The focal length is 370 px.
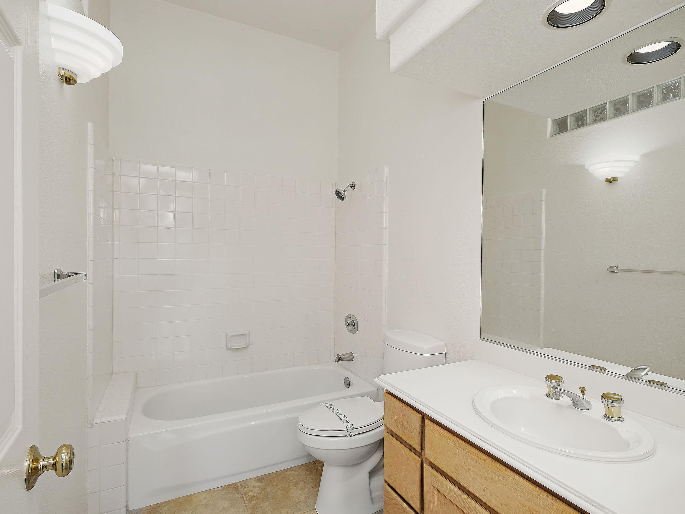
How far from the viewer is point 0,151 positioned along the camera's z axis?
0.51 meters

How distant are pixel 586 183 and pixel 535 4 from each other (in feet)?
1.85

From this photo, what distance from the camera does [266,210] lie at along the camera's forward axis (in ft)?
9.21

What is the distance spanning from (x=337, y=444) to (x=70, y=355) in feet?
3.63

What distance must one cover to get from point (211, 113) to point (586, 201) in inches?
93.7

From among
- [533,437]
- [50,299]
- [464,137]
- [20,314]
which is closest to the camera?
[20,314]

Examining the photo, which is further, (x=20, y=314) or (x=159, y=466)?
(x=159, y=466)

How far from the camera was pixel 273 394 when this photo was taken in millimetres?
2734

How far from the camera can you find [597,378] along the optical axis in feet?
3.77

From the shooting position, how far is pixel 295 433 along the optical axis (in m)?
2.14

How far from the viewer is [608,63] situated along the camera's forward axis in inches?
44.8

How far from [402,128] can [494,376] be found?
4.90 ft

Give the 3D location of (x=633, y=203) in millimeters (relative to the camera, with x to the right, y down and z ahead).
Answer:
(866, -158, 1074)

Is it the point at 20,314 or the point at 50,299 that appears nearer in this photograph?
the point at 20,314

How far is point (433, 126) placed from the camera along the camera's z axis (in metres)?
1.96

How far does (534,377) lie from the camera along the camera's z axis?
135cm

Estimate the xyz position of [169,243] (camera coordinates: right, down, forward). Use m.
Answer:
(-1.14, -0.09, 2.51)

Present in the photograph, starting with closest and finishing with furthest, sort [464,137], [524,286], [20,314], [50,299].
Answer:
[20,314]
[50,299]
[524,286]
[464,137]

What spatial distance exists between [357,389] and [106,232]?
174 cm

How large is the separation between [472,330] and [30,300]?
61.3 inches

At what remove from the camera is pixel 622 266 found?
110 cm

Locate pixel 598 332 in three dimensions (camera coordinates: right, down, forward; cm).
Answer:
(83, 24, 117)

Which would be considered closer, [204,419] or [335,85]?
[204,419]
